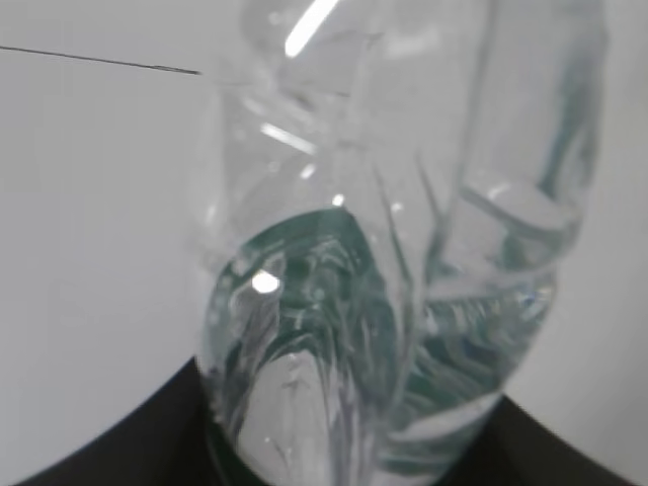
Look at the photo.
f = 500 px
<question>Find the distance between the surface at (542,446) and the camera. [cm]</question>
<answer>7.6</answer>
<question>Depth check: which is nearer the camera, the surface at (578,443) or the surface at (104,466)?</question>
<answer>surface at (104,466)</answer>
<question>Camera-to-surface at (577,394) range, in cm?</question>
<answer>21.9</answer>
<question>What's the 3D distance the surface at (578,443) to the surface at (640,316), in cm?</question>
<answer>6.5</answer>
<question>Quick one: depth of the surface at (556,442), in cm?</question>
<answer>7.8</answer>
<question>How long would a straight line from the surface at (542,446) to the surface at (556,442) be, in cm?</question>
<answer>0.3</answer>
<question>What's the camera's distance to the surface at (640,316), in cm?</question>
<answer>18.8</answer>
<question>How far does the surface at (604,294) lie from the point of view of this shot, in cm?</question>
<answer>20.9</answer>
